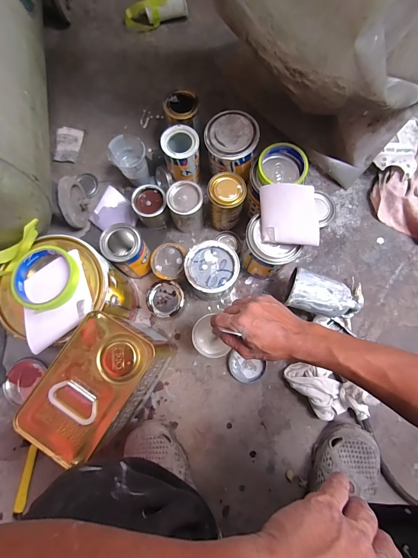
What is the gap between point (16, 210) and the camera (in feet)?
1.20

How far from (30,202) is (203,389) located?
45.3 centimetres

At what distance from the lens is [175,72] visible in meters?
0.77

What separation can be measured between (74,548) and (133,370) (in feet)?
0.71

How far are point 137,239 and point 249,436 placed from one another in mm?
445

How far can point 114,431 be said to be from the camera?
401 mm

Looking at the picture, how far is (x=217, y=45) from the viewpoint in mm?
776

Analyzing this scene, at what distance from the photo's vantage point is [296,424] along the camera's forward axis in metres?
0.57

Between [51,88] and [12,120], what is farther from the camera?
[51,88]

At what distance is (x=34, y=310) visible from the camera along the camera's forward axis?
1.313 feet

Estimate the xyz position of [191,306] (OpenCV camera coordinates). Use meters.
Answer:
(-0.039, 0.061, 0.627)

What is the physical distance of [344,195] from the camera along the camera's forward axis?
2.262 feet

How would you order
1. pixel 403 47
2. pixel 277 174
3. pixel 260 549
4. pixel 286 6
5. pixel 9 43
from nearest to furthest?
1. pixel 260 549
2. pixel 286 6
3. pixel 9 43
4. pixel 277 174
5. pixel 403 47

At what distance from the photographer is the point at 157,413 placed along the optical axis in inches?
22.97

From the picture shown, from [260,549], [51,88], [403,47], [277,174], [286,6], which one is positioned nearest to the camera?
[260,549]

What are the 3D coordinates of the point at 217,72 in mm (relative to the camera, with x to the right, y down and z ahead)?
(22, -551, 760)

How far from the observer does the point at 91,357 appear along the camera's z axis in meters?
0.36

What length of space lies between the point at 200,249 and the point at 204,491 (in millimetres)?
469

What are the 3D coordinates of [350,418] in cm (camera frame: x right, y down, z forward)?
(28.5, 28.1, 57.0)

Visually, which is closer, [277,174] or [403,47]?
[277,174]

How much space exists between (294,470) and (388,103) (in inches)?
25.63

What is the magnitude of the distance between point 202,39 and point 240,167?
18.92 inches

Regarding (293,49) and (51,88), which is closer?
(293,49)
